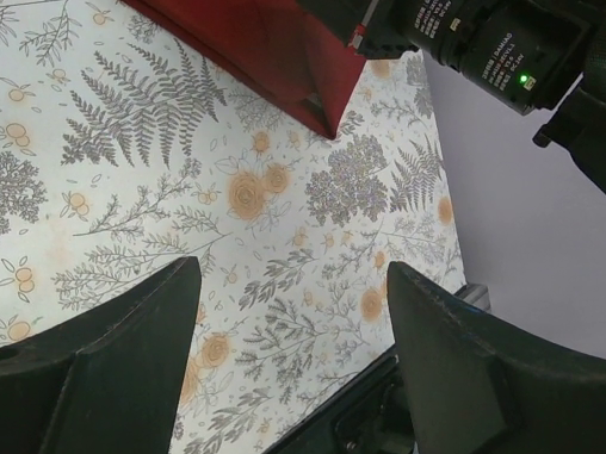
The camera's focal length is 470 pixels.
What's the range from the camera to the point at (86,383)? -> I'd say 2.8 inches.
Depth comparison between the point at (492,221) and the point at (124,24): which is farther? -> The point at (492,221) is the more distant one.
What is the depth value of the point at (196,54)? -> Somewhere near 15.9 inches.
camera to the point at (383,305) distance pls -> Its depth is about 22.7 inches.
